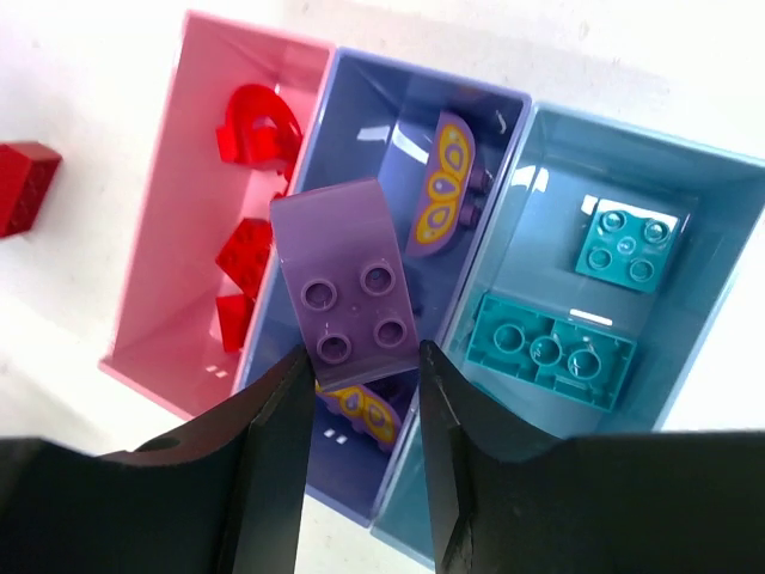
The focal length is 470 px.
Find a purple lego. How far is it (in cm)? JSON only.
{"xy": [348, 281], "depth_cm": 12.3}
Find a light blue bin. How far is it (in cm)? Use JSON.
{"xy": [717, 300], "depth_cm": 13.7}
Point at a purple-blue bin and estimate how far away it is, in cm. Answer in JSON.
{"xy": [372, 114], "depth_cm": 20.9}
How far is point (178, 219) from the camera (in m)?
0.229
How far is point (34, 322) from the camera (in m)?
0.345
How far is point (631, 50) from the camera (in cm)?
20.2
